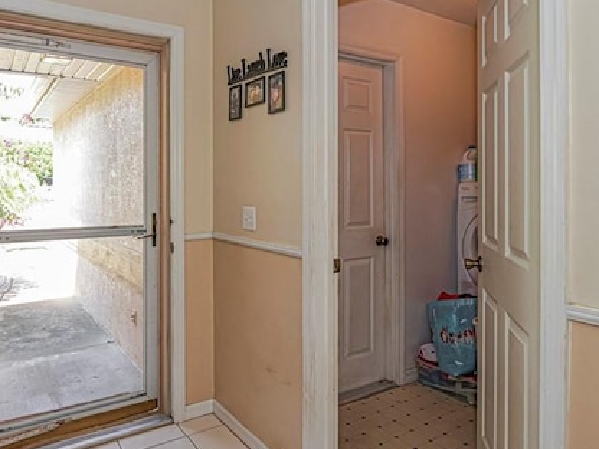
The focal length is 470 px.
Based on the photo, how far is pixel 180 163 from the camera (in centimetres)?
248

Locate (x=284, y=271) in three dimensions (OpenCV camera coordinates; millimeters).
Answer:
(-74, 202, 2106)

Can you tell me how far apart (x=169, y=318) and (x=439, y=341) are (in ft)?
5.45

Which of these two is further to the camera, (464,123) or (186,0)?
(464,123)

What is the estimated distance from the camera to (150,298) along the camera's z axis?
2668 millimetres

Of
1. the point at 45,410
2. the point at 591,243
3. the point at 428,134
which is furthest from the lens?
the point at 428,134

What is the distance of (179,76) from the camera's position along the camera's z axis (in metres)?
2.44

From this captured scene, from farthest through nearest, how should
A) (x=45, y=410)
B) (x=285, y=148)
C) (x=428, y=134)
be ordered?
1. (x=428, y=134)
2. (x=45, y=410)
3. (x=285, y=148)

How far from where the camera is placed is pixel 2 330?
2.31 m

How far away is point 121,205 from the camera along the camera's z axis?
102 inches

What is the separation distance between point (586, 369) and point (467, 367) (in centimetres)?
193

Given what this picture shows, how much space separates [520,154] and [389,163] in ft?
5.31

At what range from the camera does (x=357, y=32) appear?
277cm

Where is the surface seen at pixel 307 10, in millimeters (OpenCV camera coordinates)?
(31, -880, 1845)

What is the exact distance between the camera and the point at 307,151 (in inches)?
74.9

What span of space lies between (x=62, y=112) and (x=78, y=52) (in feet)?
1.10

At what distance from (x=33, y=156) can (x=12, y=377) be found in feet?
3.80

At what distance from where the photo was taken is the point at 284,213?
2082 mm

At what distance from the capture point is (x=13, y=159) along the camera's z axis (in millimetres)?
2222

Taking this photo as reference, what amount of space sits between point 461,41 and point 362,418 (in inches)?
103

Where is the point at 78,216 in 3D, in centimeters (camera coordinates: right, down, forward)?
(-120, -5, 245)

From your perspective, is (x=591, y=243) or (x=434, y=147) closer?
(x=591, y=243)
